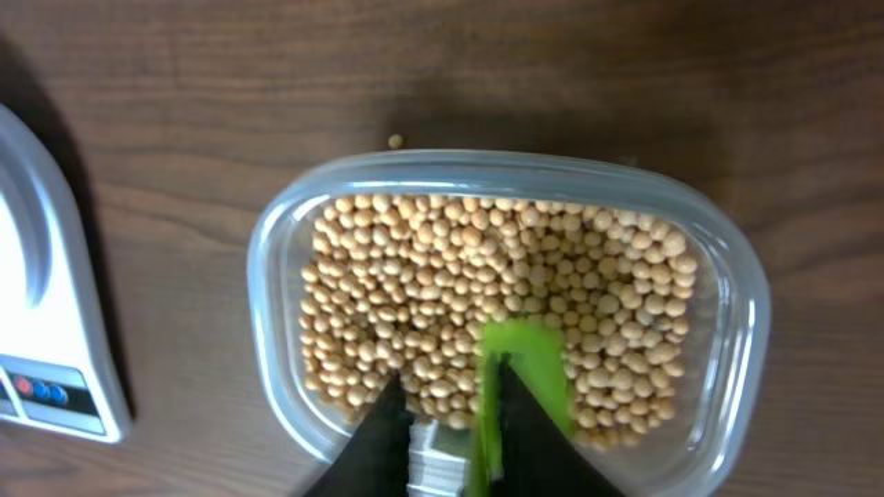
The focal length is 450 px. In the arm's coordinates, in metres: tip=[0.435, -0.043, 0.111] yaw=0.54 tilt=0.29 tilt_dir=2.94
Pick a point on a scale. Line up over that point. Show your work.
Scale: pixel (62, 398)
Where the gripper would land: (484, 289)
Error right in the image ≈ -0.270 m
Error up in the image ≈ -0.105 m
Image right, in the arm's axes = (cos(yaw), sin(yaw)) = (cos(0.54), sin(0.54)) = (0.858, 0.514)
Image up, in the arm's axes = (-sin(yaw), cos(yaw)) = (-0.514, 0.858)
Move = error right * image right + error up * image up = -0.270 * (0.858, 0.514) + (-0.105) * (-0.514, 0.858) = (-0.178, -0.229) m
Target = tip + move = (0.435, -0.043) + (-0.178, -0.229) = (0.257, -0.272) m
Distance to move = sqrt((-0.178)^2 + (-0.229)^2) = 0.290 m
Lined up already (within 0.02 m)? 0.290 >= 0.02, so no
